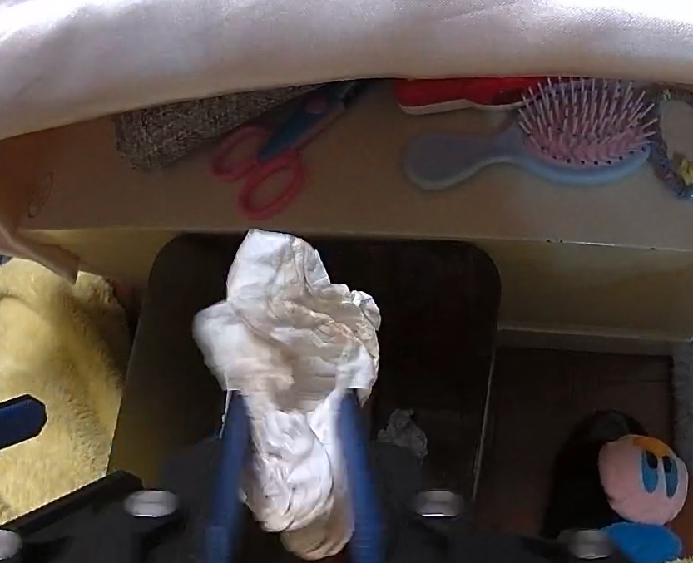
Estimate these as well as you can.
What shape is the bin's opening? Rectangular with rounded corners
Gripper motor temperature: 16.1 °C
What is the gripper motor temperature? 16.1 °C
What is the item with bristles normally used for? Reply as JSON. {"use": "brushing hair"}
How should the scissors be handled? Pick them up by the handles with the blades closed, keeping clear of the cutting edges.
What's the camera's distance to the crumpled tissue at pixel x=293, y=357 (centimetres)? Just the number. 12.6
